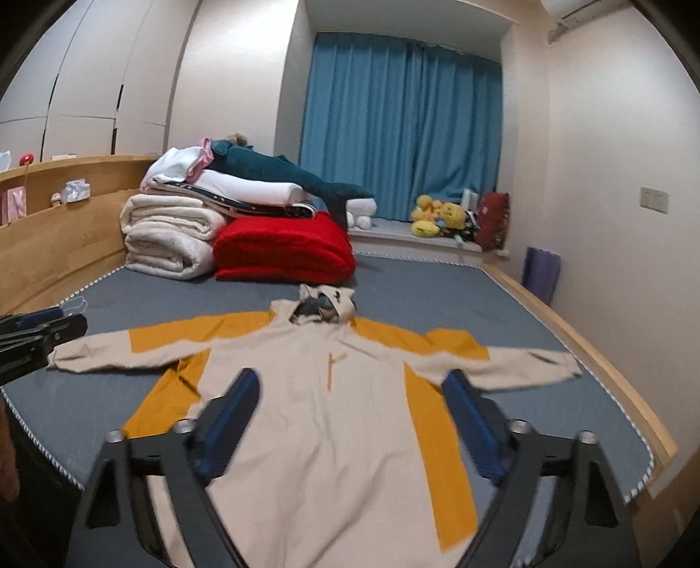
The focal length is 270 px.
the red garment @ (307, 251) physical width: 24.4 centimeters.
the mattress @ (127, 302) camera depth: 74.9 centimeters.
sensor-to-red garment @ (307, 251) distance: 97.3 centimeters.
